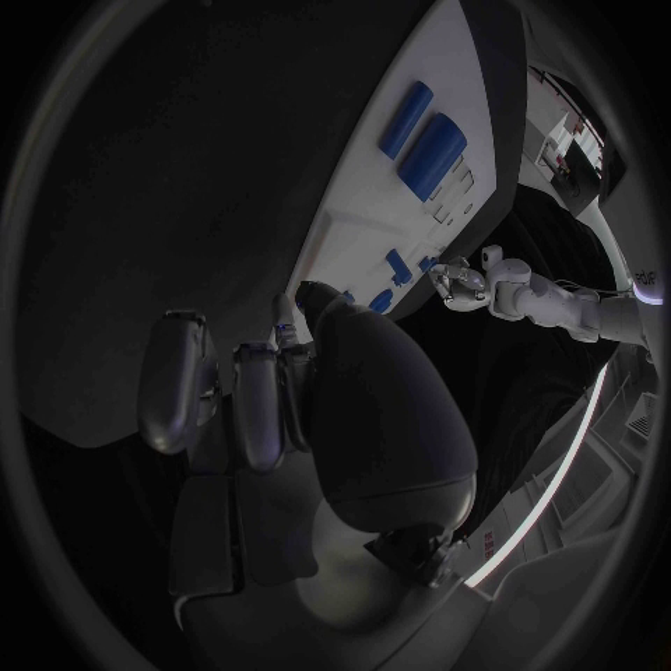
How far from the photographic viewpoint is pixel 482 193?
23.8 centimetres

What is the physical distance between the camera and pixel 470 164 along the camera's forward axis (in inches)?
5.97

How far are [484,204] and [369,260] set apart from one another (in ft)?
1.12

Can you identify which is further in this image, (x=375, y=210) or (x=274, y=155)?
(x=375, y=210)

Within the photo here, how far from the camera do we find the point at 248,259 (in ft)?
0.41

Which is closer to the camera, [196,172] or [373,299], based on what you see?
[196,172]

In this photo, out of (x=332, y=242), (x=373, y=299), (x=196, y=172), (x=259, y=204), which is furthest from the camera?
(x=373, y=299)

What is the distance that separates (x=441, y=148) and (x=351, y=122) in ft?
0.23

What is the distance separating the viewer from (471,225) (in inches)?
13.88

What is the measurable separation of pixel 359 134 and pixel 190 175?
0.10m

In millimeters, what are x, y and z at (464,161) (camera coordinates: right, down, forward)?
(147, -152, 142)

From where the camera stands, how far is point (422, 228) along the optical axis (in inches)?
9.10

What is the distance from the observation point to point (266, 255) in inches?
5.27

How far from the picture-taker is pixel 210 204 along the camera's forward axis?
0.08 metres

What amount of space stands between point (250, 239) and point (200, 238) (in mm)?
34

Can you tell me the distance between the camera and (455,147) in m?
0.10

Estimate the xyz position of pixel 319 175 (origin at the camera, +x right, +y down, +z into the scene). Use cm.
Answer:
(-0.7, -8.3, 10.7)

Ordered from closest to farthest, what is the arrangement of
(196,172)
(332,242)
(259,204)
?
(196,172) < (259,204) < (332,242)

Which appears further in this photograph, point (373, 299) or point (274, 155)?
point (373, 299)

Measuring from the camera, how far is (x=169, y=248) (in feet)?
0.27

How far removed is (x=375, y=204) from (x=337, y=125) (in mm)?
75

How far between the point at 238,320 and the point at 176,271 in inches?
3.16

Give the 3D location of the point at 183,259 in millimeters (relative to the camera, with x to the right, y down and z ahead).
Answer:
(-90, -37, 92)
